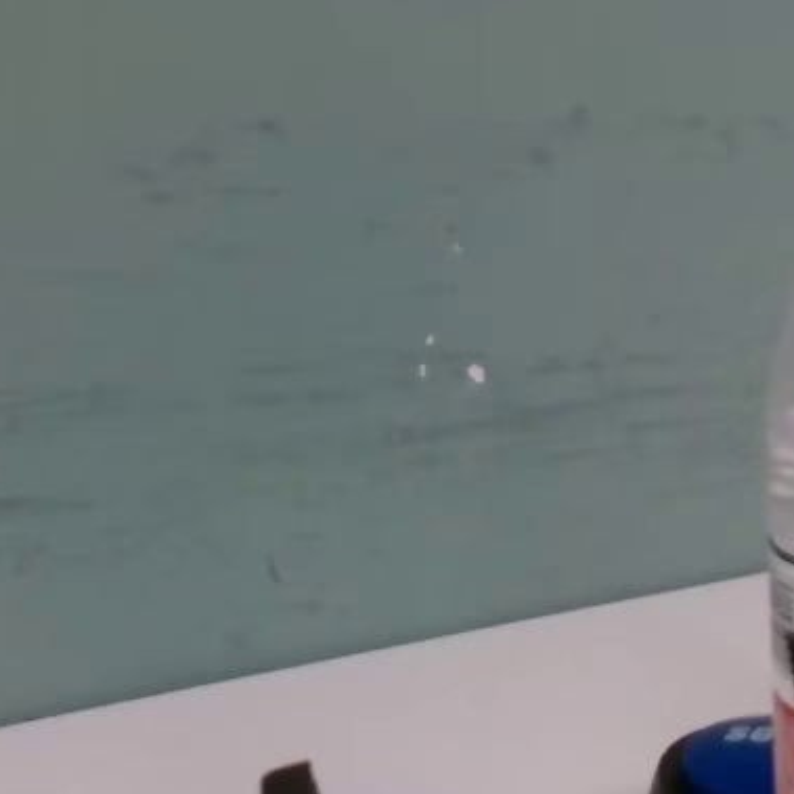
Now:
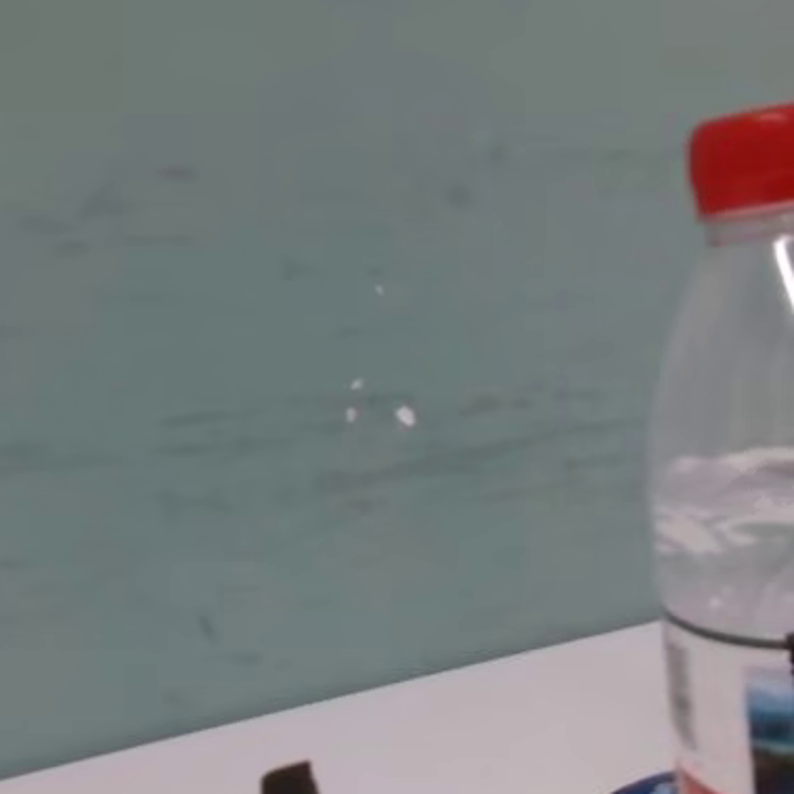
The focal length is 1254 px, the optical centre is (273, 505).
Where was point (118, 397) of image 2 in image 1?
[199, 344]
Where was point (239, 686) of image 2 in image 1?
[302, 632]
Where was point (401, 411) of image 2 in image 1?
[471, 369]
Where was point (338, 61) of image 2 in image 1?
[428, 20]
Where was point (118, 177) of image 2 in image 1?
[209, 127]
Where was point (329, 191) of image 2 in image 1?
[413, 149]
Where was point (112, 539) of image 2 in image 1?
[186, 483]
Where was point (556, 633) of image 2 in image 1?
[610, 594]
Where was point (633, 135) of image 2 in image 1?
[712, 104]
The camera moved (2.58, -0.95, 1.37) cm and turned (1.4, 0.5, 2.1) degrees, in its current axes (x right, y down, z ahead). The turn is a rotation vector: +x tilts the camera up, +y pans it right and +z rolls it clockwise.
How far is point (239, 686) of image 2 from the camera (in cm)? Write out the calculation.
Same point in image 1: (302, 632)
Lens distortion: small
Without the rotation = (302, 632) rotated by (-1.4, -0.5, -2.1) degrees = (296, 662)
Shift in x = 296 - 239 = 57 px
Pixels from centre = 296 - 273 = 23 px
Depth = (focal length · move right - pixels from centre · move ahead) / shift = (1254 · 2.58 - 23 · 1.37) / 57 = (3235.32 - 31.51) / 57 = 3203.81 / 57 = 56.2 cm
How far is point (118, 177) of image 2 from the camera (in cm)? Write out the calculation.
Same point in image 1: (209, 127)
Lens distortion: small
Without the rotation = (209, 127) rotated by (-1.4, -0.5, -2.1) degrees = (185, 163)
Shift in x = 185 - 118 = 67 px
Pixels from centre = 185 - 273 = -88 px
Depth = (focal length · move right - pixels from centre · move ahead) / shift = (1254 · 2.58 - (-88) · 1.37) / 67 = (3235.32 - (-120.56)) / 67 = 3355.88 / 67 = 50.1 cm
